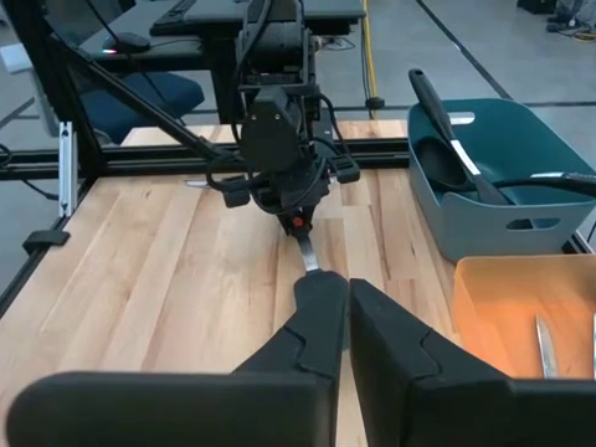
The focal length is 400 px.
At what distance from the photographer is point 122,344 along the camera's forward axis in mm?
458

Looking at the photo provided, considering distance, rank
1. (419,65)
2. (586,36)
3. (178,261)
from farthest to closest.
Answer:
(586,36)
(419,65)
(178,261)

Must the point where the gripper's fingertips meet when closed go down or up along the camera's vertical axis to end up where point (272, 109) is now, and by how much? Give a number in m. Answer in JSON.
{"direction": "up", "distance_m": 0.129}

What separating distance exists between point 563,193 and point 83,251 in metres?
0.641

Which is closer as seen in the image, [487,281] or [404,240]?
[487,281]

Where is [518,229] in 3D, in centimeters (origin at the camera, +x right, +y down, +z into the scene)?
(25.4, 0.6, 45.2)

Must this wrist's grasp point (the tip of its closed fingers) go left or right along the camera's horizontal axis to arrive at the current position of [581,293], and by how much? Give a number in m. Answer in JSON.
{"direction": "right", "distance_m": 0.321}

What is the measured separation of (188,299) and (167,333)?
51 millimetres

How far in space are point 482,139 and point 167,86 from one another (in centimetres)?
131.7

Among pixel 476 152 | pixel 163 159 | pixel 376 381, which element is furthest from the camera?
pixel 163 159

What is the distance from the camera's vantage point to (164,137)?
81.4 centimetres

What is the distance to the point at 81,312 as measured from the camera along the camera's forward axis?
1.631ft

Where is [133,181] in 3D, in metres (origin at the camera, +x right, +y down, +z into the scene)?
(-0.286, -0.073, 0.710)

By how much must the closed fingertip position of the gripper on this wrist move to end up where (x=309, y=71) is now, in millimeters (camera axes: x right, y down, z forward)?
(-1, -184, 327)

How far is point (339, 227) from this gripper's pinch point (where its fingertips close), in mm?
484

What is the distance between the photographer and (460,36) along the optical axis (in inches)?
157.12

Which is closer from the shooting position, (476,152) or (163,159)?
(476,152)

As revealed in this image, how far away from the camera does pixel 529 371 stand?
1.323 feet

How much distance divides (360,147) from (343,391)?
0.456m

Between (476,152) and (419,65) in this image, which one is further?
(419,65)

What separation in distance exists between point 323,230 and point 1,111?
3393mm

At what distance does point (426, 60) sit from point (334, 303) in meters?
3.920

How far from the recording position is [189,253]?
1.854 ft

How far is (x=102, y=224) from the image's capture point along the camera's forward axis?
2.056ft

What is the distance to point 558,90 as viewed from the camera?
9.634 ft

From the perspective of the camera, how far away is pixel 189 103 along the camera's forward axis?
169.1 cm

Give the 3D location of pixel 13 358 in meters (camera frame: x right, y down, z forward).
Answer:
(-0.316, 0.149, 0.453)
